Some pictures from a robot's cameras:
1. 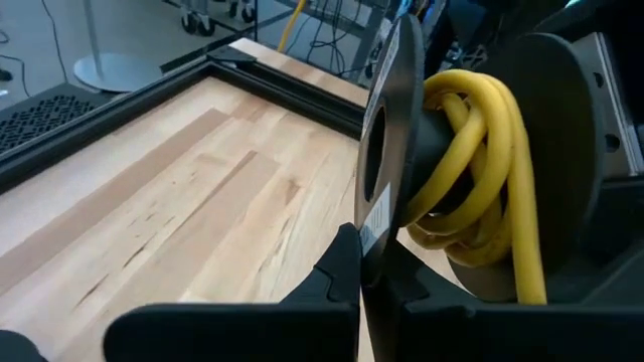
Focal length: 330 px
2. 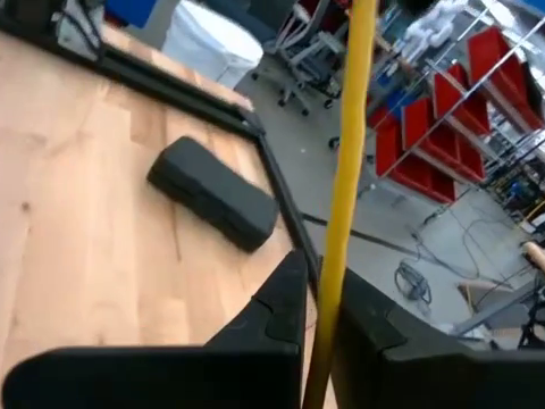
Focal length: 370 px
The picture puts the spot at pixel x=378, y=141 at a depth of 323.2 centimetres.
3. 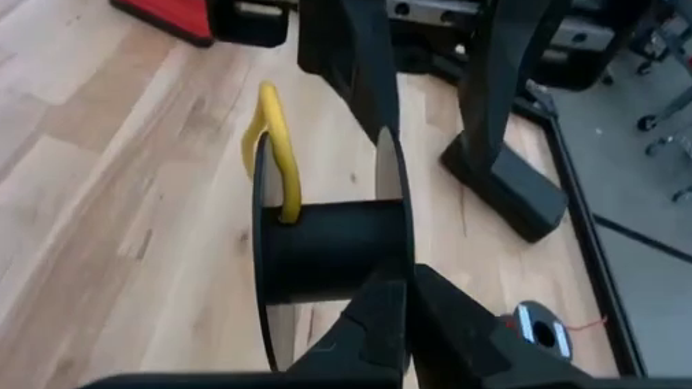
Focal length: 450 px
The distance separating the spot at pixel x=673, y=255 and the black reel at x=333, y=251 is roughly 269.3 centimetres.
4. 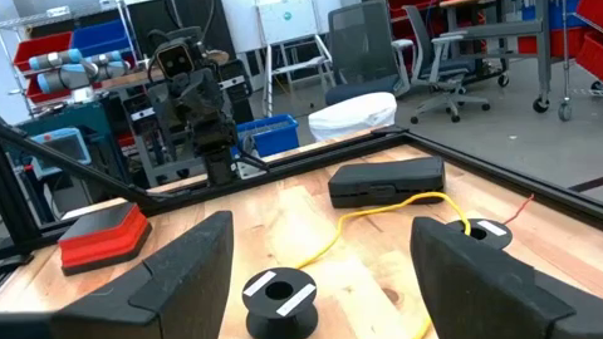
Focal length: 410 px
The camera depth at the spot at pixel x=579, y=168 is 219.6 centimetres.
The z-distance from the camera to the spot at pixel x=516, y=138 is 277.5 centimetres.
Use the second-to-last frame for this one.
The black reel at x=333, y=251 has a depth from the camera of 11.8 centimetres.
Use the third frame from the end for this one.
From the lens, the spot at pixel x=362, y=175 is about 345.0 centimetres away.
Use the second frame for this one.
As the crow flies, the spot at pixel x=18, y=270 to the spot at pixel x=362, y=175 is 335.9 centimetres.
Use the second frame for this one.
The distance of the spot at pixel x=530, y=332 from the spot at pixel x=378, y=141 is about 182.6 centimetres.
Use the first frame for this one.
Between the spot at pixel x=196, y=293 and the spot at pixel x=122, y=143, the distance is 20.3 centimetres.
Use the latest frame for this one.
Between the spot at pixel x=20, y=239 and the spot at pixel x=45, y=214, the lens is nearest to the spot at pixel x=20, y=239.
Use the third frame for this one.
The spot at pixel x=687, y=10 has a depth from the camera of 297.2 centimetres.
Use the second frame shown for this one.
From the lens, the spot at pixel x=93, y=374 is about 3.5 centimetres away.
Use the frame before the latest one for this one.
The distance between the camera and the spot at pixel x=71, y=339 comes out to 27.9 centimetres.
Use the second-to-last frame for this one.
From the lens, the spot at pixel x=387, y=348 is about 6.4 centimetres away.
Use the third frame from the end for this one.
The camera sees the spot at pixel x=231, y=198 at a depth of 43.4 centimetres.
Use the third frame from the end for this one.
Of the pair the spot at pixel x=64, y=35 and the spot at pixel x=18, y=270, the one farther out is the spot at pixel x=64, y=35.
